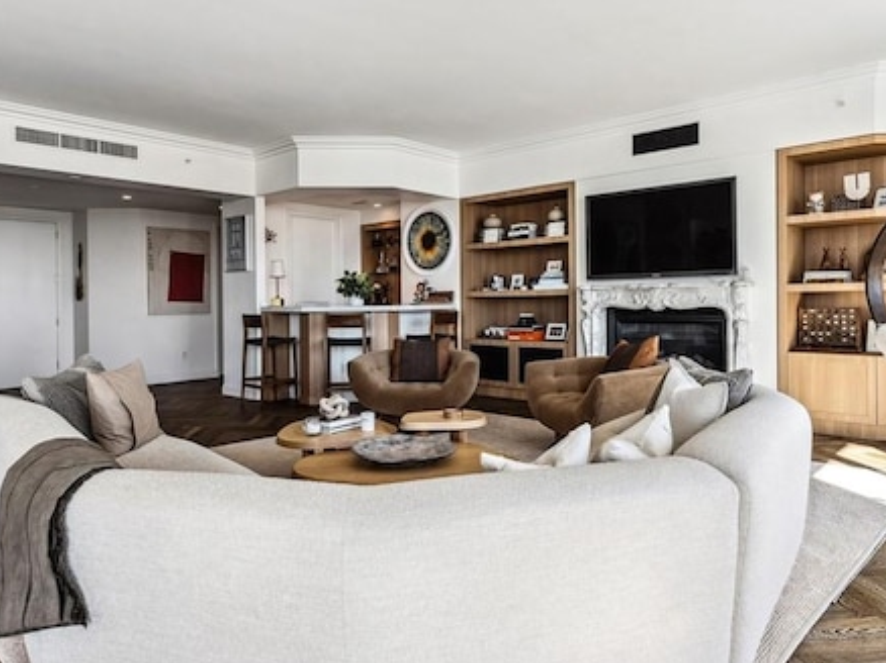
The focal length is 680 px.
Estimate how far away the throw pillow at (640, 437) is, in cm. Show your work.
Opposite edges: (599, 446), (674, 436)
Real span ≈ 22.6 cm
Span in pixels = √((674 - 599)² + (446 - 436)²) = 76 px
Distance from the camera = focal length · real span / span in pixels = 680 · 22.6 / 76 = 202.2 cm
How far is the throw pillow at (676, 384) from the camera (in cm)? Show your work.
Opposite edges: (647, 409), (697, 380)
Real span ≈ 22.8 cm
Span in pixels = √((697 - 647)² + (409 - 380)²) = 58 px
Distance from the camera = focal length · real span / span in pixels = 680 · 22.8 / 58 = 267.3 cm
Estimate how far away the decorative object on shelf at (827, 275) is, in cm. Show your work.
Opposite edges: (802, 276), (851, 275)
Real span ≈ 38.3 cm
Span in pixels = √((851 - 802)² + (276 - 275)²) = 49 px
Distance from the camera = focal length · real span / span in pixels = 680 · 38.3 / 49 = 531.5 cm
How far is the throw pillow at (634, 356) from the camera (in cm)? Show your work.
Opposite edges: (606, 358), (660, 349)
Real span ≈ 35.4 cm
Span in pixels = √((660 - 606)² + (358 - 349)²) = 55 px
Distance from the camera = focal length · real span / span in pixels = 680 · 35.4 / 55 = 437.7 cm
